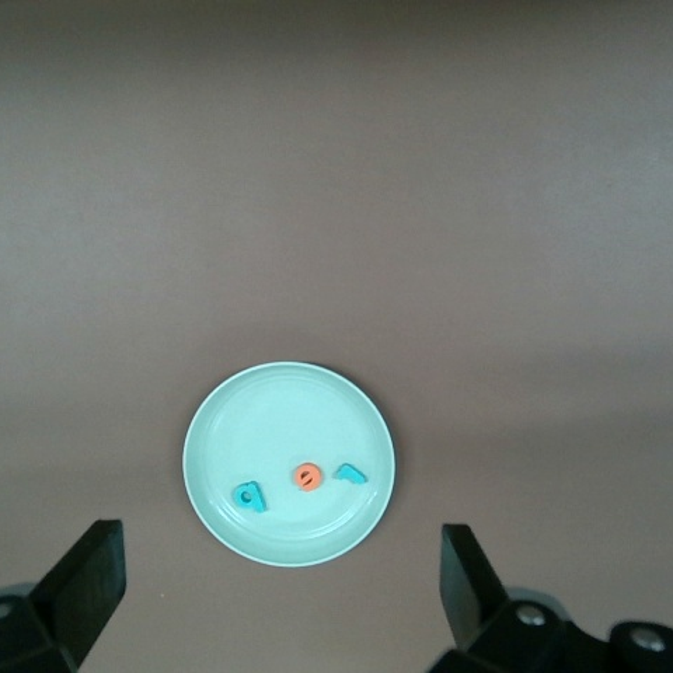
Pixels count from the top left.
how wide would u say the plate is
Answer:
197 mm
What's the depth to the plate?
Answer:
523 mm
